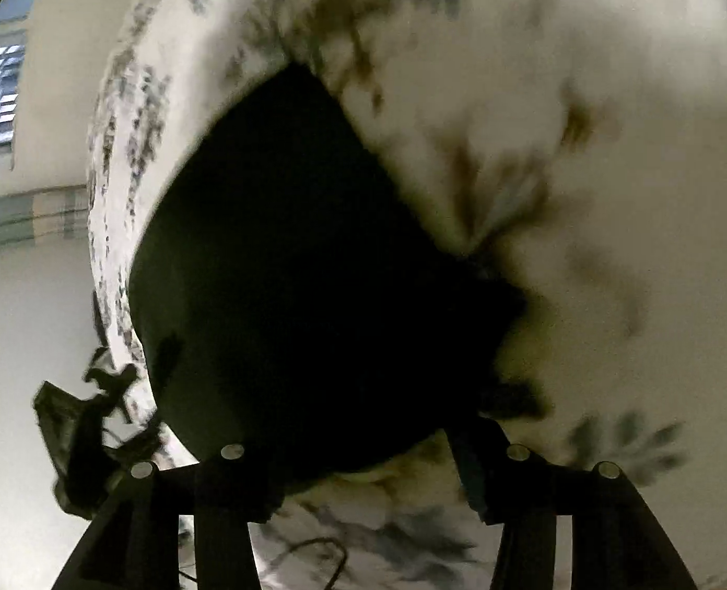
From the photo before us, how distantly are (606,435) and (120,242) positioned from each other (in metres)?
0.77

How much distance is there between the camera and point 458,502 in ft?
0.57

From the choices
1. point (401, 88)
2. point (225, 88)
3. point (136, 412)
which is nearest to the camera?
point (401, 88)

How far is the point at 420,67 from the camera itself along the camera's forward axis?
145 millimetres

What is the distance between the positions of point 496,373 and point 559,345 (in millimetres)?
36

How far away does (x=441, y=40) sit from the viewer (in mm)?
133

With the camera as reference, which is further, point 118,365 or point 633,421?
point 118,365

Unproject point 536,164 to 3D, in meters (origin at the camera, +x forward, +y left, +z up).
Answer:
(0.125, -0.079, 0.061)

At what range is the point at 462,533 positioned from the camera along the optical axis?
173mm

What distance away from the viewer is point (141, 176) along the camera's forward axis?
16.06 inches

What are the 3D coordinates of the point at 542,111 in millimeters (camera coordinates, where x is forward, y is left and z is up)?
(116, -83, 88)

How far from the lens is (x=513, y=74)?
0.388 ft

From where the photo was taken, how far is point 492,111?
0.13m

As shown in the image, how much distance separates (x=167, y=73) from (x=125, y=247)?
0.34 metres

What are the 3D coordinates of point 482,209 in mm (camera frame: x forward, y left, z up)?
(145, -57, 42)

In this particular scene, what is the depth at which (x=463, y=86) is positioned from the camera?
13.5cm

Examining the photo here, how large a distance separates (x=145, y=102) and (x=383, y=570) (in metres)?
0.76

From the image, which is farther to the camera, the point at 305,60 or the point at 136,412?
the point at 136,412

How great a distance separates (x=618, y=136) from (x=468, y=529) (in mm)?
250

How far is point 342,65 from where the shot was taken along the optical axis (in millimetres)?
173

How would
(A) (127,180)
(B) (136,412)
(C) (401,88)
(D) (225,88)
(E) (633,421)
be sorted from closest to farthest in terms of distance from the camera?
(E) (633,421) < (C) (401,88) < (D) (225,88) < (A) (127,180) < (B) (136,412)

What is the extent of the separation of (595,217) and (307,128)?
170 millimetres

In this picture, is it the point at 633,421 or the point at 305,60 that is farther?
the point at 305,60
